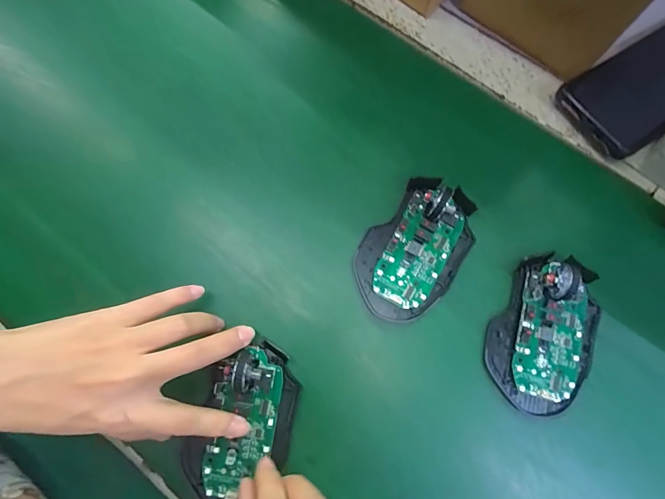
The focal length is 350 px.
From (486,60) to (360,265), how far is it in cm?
22.7

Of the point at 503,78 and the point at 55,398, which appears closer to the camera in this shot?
the point at 55,398

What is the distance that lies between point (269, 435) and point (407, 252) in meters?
0.166

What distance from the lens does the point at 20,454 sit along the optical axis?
0.249m

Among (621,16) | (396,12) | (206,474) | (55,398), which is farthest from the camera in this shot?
(396,12)

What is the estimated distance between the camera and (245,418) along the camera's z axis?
0.800 feet

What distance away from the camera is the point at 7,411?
186mm

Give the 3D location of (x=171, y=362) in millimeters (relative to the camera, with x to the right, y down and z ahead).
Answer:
(-95, 67, 207)

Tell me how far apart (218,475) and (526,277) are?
0.265 metres

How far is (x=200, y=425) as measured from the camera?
0.734ft

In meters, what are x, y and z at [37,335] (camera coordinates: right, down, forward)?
(-0.169, 0.049, 0.199)

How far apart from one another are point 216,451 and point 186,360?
0.080m

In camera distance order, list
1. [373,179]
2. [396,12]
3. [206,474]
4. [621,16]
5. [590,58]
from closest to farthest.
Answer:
[206,474] < [621,16] < [590,58] < [396,12] < [373,179]

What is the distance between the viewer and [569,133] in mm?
304

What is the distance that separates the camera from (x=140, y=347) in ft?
0.684

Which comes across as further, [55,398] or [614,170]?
[614,170]

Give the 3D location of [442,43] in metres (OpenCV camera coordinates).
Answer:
(0.103, -0.193, 0.327)

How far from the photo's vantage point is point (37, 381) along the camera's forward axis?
0.621 feet

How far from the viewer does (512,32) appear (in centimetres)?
32.2

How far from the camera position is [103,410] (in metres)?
0.195

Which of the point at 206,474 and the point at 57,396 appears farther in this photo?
the point at 206,474

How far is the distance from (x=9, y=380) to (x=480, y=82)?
0.399 m

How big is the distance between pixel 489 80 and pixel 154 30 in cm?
107.0
